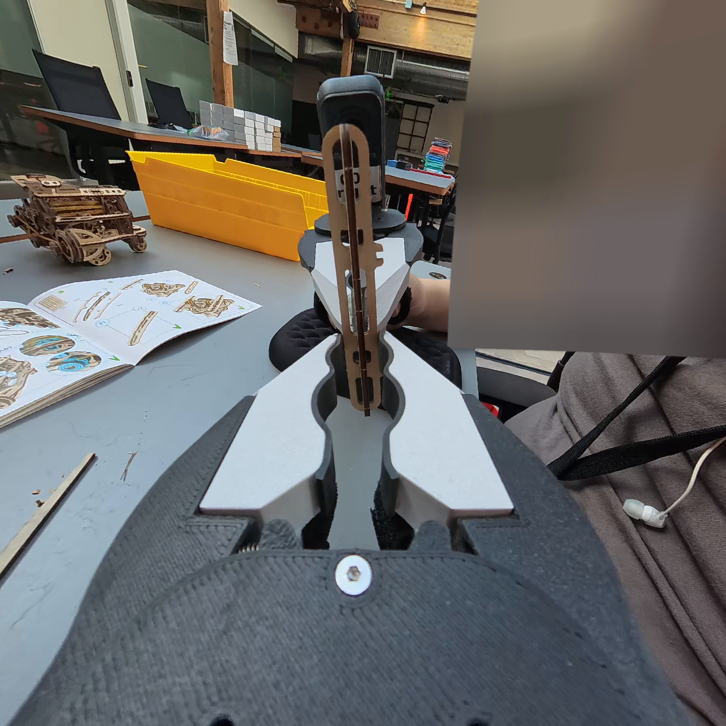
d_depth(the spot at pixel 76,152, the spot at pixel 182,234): 157.9 cm
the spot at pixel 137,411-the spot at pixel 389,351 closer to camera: The spot at pixel 389,351
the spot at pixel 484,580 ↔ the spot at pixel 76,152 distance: 320.9 cm
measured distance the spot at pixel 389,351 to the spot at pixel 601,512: 22.8 cm
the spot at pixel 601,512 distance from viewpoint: 22.4 cm
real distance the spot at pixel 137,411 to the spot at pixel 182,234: 41.9 cm
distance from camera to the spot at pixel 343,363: 24.7 cm
